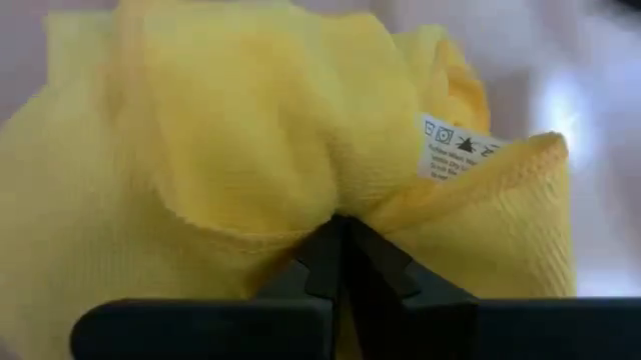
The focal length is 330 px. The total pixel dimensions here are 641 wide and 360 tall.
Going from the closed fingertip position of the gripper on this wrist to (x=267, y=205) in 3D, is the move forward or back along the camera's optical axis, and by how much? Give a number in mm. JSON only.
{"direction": "back", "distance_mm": 22}

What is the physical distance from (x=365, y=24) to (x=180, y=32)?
0.060m

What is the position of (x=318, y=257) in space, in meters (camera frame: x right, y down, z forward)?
(0.000, 0.018, 0.076)

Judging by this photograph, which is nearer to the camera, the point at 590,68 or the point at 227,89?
the point at 227,89

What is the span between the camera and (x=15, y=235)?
87 millimetres

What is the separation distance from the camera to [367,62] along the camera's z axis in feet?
0.344

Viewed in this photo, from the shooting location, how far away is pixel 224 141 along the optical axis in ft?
0.283

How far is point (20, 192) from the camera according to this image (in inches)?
3.54

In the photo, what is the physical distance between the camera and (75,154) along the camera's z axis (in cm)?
9.1

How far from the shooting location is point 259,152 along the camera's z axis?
0.284ft

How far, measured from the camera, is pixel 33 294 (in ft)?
0.277

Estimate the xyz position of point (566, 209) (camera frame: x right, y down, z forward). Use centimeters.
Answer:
(6.7, 0.8, 8.7)

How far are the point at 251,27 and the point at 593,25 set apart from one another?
21.1 cm

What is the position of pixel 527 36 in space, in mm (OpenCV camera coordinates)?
(113, -78, 175)

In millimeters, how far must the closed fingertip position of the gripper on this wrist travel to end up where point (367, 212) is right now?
15

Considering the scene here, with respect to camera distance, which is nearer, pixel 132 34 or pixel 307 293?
pixel 307 293

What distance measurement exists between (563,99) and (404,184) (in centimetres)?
12.2

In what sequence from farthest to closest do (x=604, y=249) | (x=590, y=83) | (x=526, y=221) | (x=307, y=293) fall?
(x=590, y=83)
(x=604, y=249)
(x=526, y=221)
(x=307, y=293)

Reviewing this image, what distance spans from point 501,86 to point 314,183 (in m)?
0.118

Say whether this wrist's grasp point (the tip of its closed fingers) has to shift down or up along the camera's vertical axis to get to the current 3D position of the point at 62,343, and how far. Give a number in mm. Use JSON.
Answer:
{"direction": "down", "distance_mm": 24}

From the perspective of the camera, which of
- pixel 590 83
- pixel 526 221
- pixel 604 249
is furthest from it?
pixel 590 83

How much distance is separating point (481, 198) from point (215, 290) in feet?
0.247

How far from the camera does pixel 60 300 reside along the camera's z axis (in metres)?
0.085

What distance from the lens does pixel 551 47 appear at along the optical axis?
175 millimetres

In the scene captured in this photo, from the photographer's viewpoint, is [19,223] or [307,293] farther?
[19,223]

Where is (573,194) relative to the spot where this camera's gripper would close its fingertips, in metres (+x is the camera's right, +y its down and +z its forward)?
(0.097, -0.013, 0.027)

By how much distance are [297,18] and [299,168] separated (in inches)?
2.02
